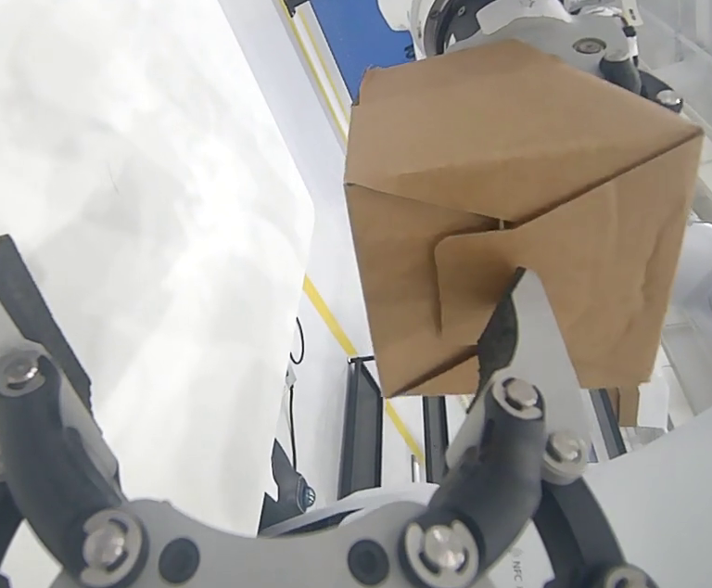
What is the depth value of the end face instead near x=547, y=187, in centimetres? 11.4 centimetres or so.
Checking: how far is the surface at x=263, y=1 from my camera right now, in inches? Somewhere near 90.8 inches.
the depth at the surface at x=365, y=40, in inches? I'd say 108.7 inches.
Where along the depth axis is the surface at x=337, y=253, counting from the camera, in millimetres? I'd estimate 2593 millimetres.
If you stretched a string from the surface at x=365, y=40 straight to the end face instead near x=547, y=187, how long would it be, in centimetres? It comes to 310.0 centimetres.
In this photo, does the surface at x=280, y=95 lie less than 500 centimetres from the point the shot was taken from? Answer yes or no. Yes
